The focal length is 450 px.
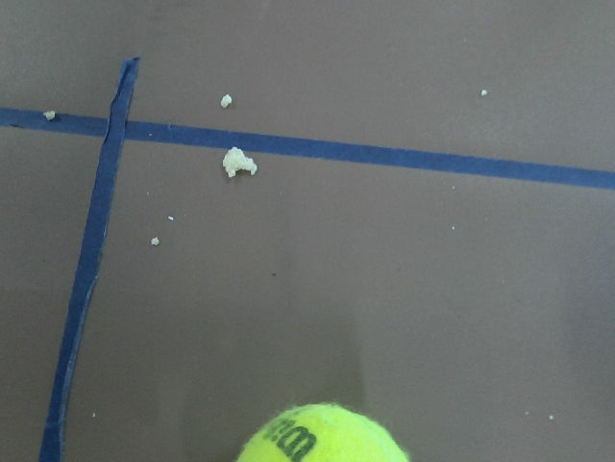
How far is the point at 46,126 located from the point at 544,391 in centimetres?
26.8

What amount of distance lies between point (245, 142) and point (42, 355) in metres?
0.133

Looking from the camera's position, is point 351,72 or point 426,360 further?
point 351,72

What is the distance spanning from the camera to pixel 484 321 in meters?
0.211

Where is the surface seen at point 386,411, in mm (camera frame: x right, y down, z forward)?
(35, 79, 198)

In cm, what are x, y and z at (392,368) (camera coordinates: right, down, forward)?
(3.8, 6.1, 20.3)

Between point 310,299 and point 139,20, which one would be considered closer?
point 310,299

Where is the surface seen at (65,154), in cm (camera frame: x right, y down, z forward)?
(-11.7, -3.8, 21.5)

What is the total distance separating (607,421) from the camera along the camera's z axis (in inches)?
8.04

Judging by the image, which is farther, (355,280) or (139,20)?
(139,20)

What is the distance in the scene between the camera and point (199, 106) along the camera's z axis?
226 mm

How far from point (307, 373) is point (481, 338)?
0.083 meters

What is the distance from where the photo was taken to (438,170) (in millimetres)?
227

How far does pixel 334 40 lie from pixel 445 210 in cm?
10.8

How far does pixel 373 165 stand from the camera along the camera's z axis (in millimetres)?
225

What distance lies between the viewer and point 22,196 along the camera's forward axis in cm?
20.9

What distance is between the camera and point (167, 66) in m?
0.230

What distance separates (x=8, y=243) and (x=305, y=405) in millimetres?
153

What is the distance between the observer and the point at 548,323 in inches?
8.38

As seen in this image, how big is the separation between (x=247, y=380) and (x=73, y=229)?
0.348 ft

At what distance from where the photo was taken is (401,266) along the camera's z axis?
214mm
